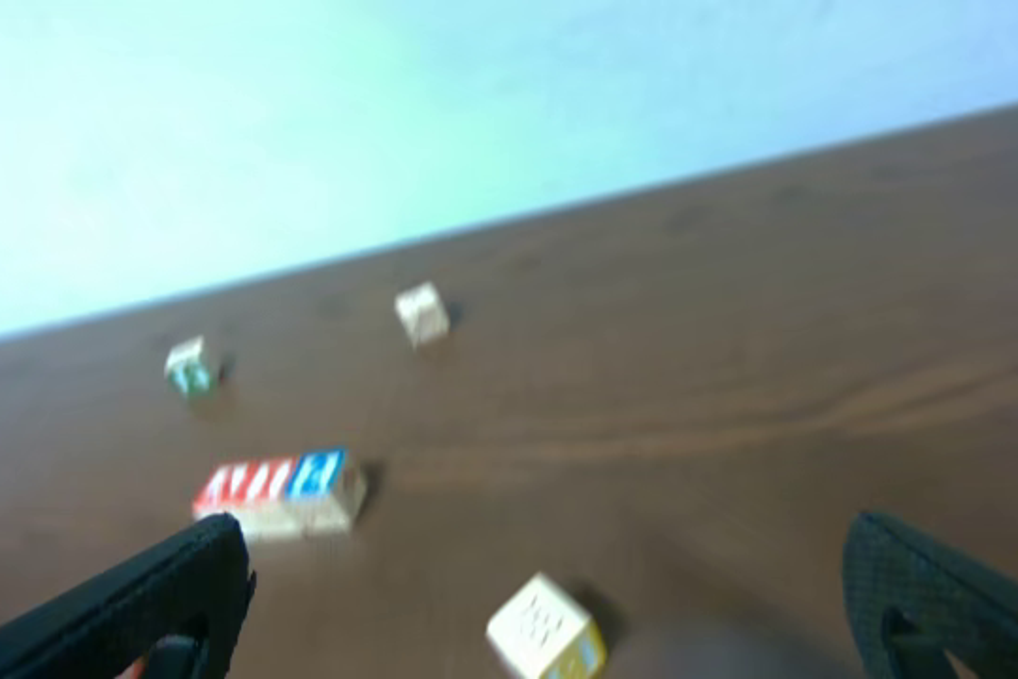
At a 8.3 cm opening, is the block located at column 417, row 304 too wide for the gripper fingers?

no

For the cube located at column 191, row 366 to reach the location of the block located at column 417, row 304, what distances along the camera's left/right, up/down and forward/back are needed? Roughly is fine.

right: 19 cm, up: 5 cm and back: 4 cm

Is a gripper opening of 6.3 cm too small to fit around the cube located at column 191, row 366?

no

